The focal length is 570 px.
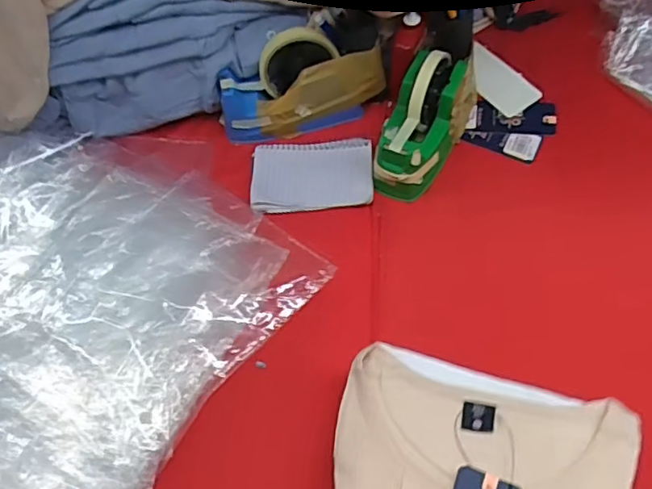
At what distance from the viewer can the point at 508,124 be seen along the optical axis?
649 mm

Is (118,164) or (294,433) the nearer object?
(294,433)

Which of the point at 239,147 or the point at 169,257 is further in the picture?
the point at 239,147

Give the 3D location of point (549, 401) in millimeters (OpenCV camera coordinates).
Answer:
(175, 123, 448)

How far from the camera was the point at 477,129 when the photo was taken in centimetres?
65.2

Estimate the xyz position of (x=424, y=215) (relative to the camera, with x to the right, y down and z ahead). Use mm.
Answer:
(105, -32, 615)

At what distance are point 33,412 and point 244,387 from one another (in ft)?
0.64

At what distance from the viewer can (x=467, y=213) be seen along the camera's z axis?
622 millimetres

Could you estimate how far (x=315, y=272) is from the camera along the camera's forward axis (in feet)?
1.72

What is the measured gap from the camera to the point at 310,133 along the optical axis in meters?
0.67

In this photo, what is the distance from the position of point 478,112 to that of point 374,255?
0.21m

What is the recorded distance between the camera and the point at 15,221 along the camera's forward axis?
2.038 feet

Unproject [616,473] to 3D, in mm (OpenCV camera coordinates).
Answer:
(207, 163, 407)

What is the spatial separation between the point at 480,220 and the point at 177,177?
1.106 ft

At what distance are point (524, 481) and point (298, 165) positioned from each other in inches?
15.50

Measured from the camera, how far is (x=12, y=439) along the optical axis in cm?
51.3

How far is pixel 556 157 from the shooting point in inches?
24.82

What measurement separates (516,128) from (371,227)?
0.20m

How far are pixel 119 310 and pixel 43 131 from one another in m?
0.24

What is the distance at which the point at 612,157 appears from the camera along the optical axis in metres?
0.63

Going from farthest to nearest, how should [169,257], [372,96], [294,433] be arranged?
[372,96]
[169,257]
[294,433]

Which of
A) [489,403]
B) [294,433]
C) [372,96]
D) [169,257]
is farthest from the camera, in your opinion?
[372,96]

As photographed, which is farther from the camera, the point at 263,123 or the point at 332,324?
the point at 263,123
